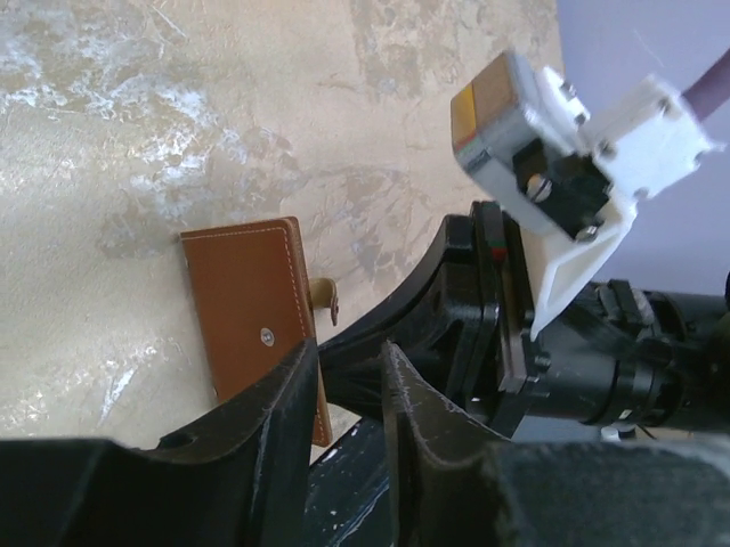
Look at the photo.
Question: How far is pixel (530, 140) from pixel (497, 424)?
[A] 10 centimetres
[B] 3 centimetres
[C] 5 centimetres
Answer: A

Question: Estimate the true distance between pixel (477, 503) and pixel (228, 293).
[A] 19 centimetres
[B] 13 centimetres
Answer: A

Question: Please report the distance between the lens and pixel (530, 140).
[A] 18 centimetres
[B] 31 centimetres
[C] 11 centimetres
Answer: C

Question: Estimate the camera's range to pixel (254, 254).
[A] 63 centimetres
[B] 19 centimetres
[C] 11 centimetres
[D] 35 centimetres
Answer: B

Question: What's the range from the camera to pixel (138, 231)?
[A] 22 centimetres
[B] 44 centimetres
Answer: A

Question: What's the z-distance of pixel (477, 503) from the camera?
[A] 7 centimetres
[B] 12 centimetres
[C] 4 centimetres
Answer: C

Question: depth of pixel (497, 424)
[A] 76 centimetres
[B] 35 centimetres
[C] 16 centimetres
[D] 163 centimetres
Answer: C

